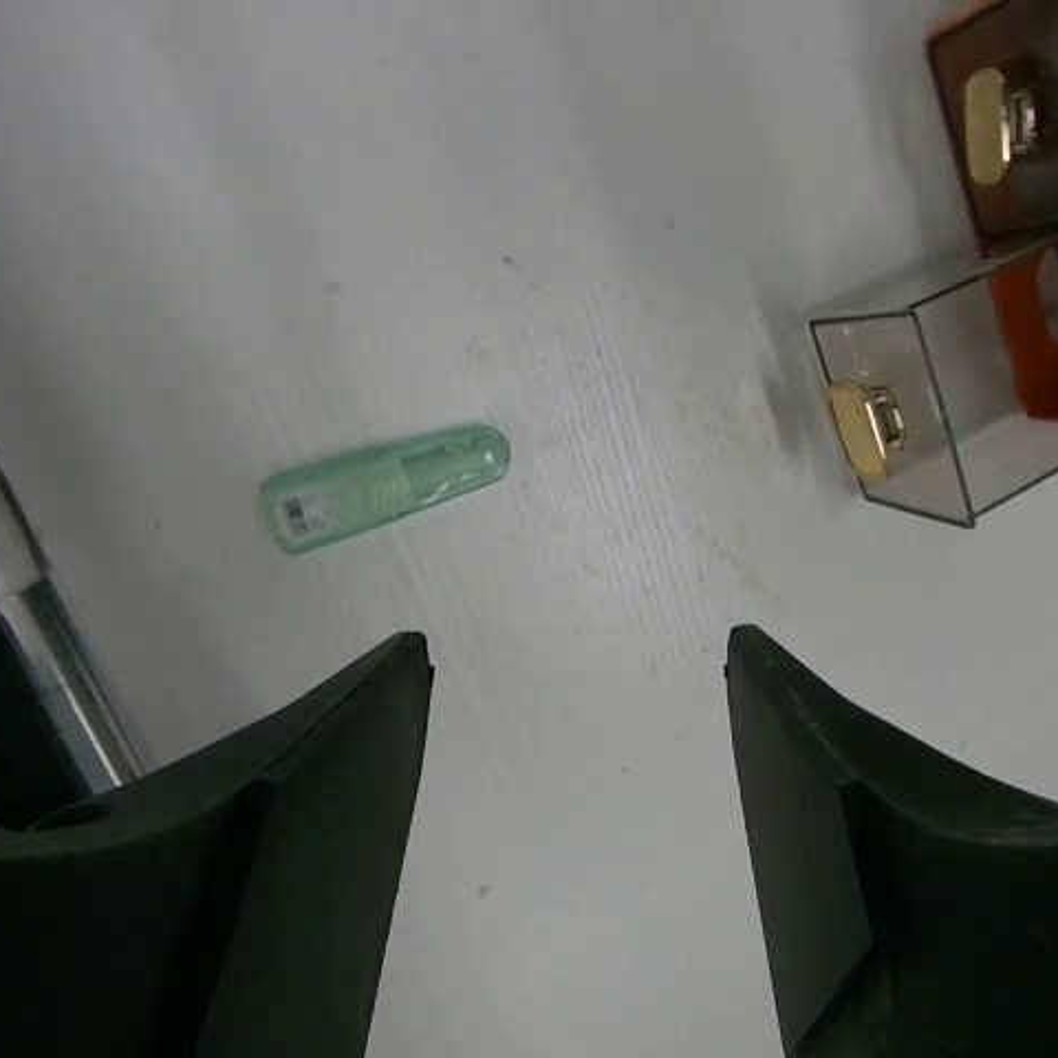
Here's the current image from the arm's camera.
depth at the green translucent tube ... 29.6 cm
approx. length of the green translucent tube ... 8.7 cm
estimated depth of the drawer box at (x=992, y=373) ... 37.3 cm
the green translucent tube grasp width ... 2.5 cm
the drawer box at (x=992, y=373) to the green translucent tube at (x=318, y=505) straight line ... 28.2 cm
